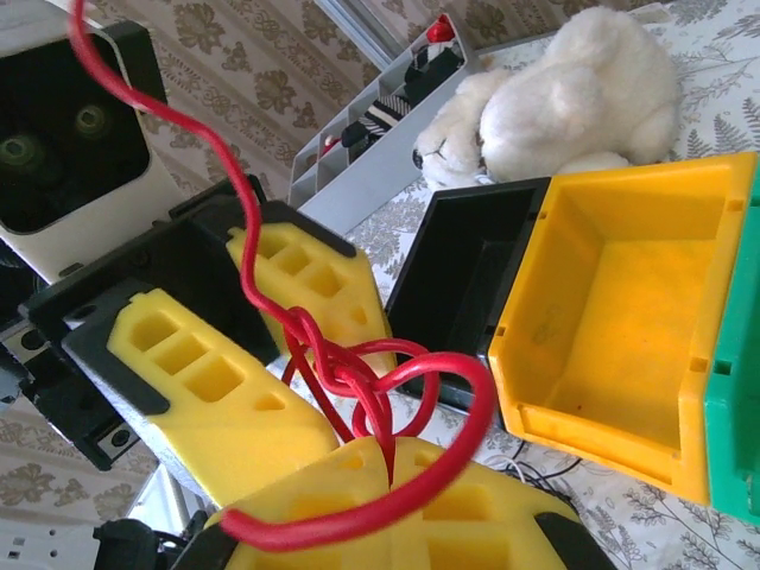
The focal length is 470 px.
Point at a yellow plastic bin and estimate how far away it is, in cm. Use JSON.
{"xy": [600, 353], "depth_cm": 32.6}
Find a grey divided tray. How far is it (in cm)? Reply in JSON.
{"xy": [336, 190], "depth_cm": 60.3}
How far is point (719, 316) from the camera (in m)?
0.217
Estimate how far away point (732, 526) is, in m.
0.239
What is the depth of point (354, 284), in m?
0.131
